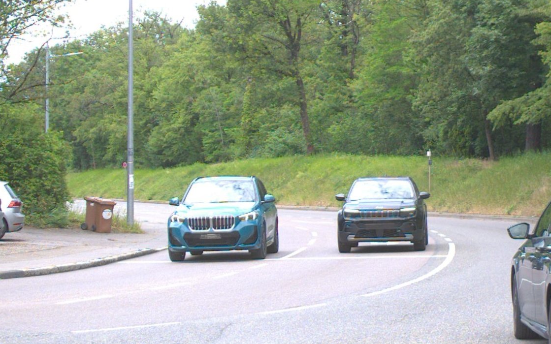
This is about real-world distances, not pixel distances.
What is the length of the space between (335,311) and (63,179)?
1155 inches

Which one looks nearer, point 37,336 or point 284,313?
point 37,336

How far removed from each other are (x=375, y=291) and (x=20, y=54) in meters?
25.1

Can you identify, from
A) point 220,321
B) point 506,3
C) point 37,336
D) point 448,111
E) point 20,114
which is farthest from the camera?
point 448,111

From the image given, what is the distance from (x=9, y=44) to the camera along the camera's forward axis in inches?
1846

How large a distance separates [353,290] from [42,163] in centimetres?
2567

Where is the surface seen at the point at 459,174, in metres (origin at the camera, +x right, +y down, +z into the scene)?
(7.66, 0.13, 70.21)

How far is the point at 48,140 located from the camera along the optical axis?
4762 cm

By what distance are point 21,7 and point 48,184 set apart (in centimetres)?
550

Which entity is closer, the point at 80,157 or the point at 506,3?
the point at 80,157

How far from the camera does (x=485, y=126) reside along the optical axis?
77753 millimetres

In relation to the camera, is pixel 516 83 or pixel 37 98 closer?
pixel 37 98

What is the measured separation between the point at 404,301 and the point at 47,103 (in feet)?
90.9

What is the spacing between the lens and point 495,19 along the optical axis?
6826 cm

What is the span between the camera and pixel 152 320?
17797 millimetres

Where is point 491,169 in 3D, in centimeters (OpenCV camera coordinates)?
(890, -10, 6960)

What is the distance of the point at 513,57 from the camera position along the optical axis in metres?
67.7

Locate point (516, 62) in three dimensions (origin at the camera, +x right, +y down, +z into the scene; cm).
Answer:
(967, -437, 6764)

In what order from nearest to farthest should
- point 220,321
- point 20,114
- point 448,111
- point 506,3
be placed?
point 220,321 → point 20,114 → point 506,3 → point 448,111

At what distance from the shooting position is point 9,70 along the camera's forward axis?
1823 inches

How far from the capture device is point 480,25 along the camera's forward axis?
69067 millimetres

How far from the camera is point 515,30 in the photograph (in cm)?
6688

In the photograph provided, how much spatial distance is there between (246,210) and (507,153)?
44350 mm
